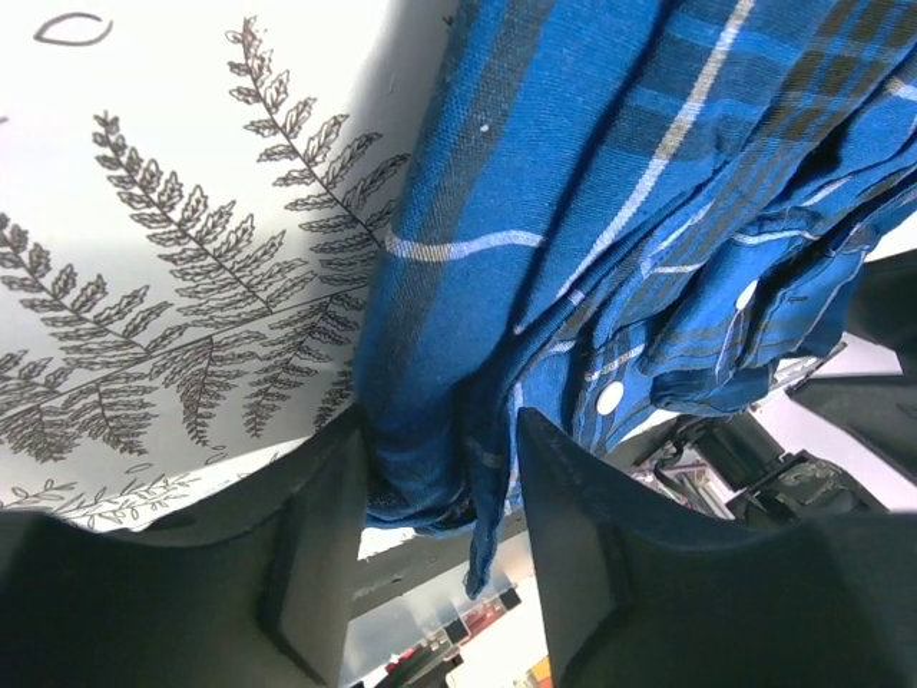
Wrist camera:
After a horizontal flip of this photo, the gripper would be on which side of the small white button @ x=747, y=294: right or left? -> Right
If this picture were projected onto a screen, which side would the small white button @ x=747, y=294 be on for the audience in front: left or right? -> Right
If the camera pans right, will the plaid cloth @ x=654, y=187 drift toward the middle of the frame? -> Yes
